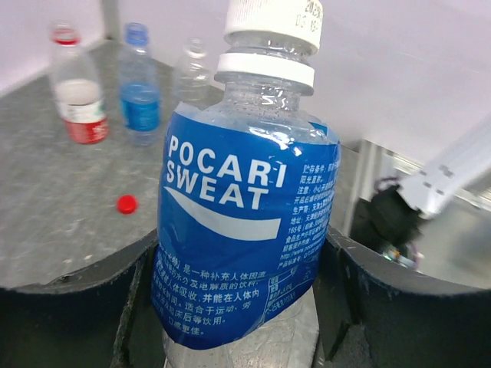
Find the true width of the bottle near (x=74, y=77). I'd put it at 6.7 cm.
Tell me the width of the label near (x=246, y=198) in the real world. I'd say 5.5 cm.
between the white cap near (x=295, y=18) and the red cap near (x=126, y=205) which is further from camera That would be the red cap.
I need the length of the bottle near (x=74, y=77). About 18.0 cm.
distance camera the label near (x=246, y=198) It's roughly 8.0 cm from the lens.
